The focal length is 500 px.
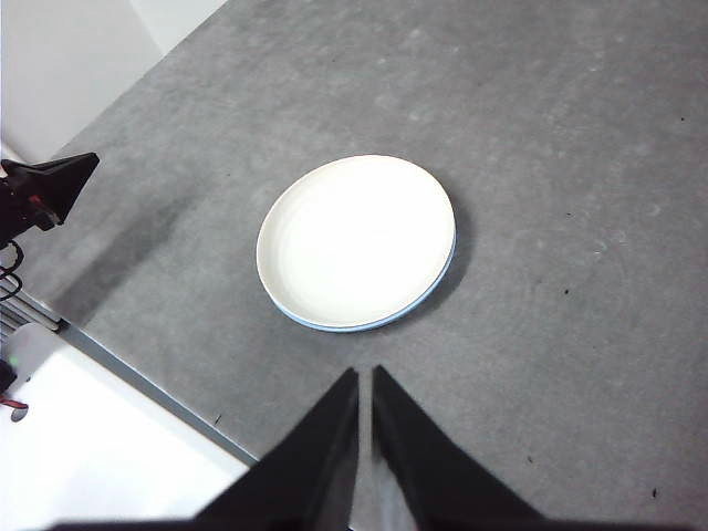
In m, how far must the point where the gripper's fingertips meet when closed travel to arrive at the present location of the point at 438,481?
0.05

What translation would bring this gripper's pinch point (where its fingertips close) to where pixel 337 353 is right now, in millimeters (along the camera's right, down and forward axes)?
(-24, 53, 337)

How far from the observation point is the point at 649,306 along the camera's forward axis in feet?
1.34

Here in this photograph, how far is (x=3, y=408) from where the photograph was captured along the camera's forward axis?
521 millimetres

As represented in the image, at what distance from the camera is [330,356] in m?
0.46

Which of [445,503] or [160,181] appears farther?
[160,181]

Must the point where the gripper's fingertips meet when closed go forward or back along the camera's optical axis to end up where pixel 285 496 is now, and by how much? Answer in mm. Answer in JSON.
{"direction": "back", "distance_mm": 52}

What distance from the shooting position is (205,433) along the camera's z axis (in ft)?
1.49

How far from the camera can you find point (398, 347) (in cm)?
44.6

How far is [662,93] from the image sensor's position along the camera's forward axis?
0.53 m

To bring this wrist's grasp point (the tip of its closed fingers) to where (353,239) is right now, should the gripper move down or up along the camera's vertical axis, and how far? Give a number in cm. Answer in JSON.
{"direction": "up", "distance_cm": 5.5}

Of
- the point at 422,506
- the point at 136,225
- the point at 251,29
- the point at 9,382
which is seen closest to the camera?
the point at 422,506

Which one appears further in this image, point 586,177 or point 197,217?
point 197,217

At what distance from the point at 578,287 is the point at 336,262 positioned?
22.7 cm

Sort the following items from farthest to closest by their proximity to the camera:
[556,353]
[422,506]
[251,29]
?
[251,29]
[556,353]
[422,506]

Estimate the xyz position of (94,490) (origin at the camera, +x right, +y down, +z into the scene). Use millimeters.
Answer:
(-238, 201, 443)

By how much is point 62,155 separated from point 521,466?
77.7 cm

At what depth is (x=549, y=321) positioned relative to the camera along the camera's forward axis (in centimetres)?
42.4

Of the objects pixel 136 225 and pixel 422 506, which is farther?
pixel 136 225

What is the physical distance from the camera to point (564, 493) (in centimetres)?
35.1

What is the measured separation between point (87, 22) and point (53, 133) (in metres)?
0.32

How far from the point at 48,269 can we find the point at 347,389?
65.4 centimetres

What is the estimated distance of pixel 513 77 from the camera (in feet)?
2.00

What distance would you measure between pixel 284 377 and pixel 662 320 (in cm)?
32.2

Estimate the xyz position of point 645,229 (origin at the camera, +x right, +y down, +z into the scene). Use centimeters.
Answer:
(25.3, -3.1, 44.9)

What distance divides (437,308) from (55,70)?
4.476ft

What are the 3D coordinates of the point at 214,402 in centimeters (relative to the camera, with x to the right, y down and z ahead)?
(-13.8, 12.8, 46.4)
